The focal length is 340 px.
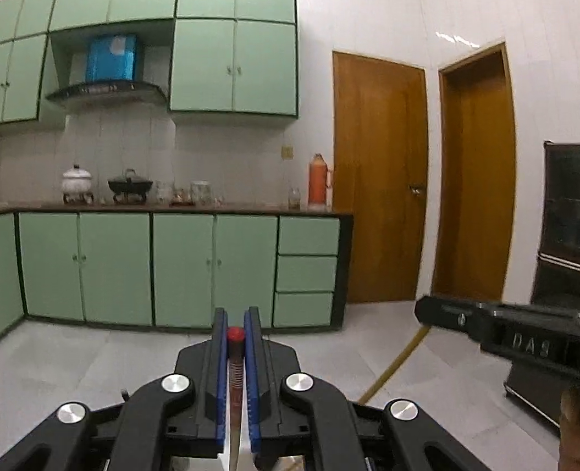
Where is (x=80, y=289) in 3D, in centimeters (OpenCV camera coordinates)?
(-126.8, 34.2, 176.1)

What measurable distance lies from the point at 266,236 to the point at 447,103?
1952 mm

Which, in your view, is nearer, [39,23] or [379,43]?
[39,23]

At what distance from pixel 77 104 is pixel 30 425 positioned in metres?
1.982

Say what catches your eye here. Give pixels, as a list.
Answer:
- red-tipped chopstick (233,384)

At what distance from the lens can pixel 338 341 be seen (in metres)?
2.021

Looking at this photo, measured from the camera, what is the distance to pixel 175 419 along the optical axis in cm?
6.9

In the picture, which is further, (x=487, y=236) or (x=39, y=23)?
(x=487, y=236)

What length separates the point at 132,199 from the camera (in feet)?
6.505

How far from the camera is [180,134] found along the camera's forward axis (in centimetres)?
224.2

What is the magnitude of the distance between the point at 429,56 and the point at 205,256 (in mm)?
2571

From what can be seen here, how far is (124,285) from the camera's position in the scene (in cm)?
181.6

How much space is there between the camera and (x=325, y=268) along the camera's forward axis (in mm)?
2045

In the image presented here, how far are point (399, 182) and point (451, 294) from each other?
1.078 m

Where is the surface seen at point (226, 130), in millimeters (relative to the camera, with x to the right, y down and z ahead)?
(-443, -754, 2308)

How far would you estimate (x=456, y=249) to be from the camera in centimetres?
269.4

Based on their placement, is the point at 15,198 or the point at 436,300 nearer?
the point at 436,300

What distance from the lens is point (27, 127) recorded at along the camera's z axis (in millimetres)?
1777
